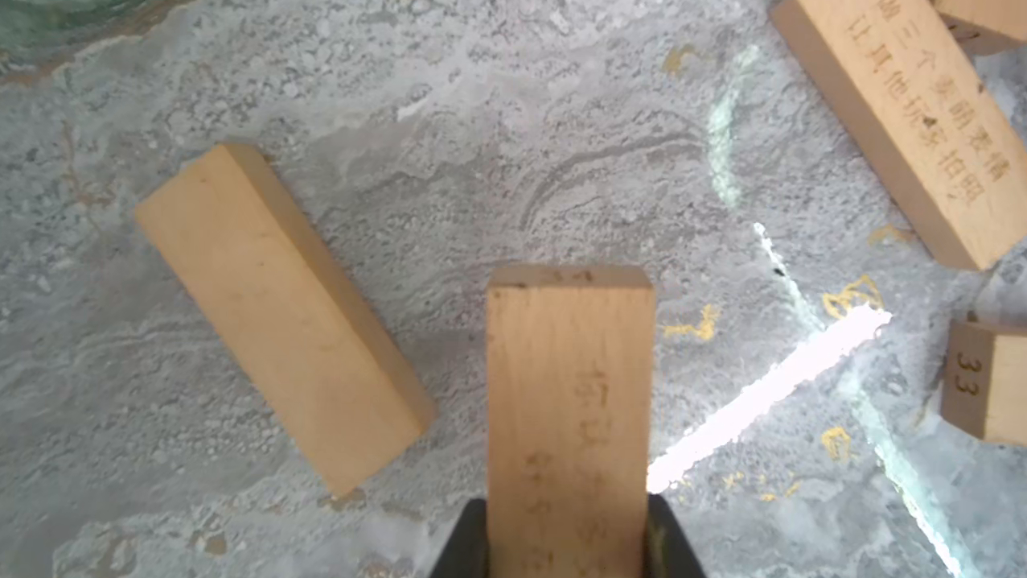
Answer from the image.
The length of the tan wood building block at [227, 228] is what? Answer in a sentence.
Lengthwise, the tan wood building block at [227, 228] comes in at around 0.074 m.

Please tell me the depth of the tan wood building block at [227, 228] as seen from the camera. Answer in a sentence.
In this image, the depth of the tan wood building block at [227, 228] is roughly 0.117 m.

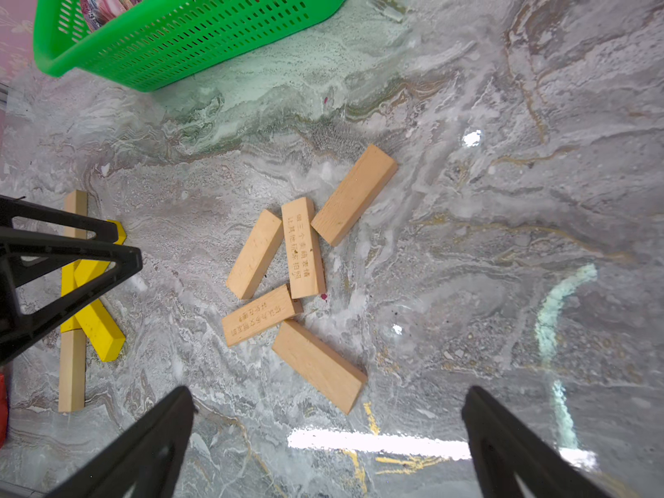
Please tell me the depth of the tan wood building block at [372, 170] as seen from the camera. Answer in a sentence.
In this image, the depth of the tan wood building block at [372, 170] is roughly 0.206 m.

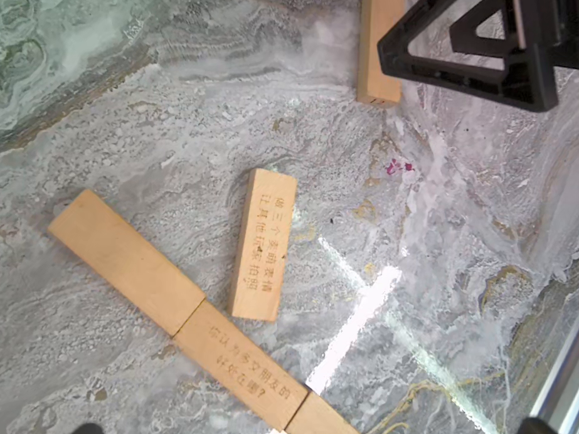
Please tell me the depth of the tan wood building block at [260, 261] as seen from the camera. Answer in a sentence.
In this image, the depth of the tan wood building block at [260, 261] is roughly 0.225 m.

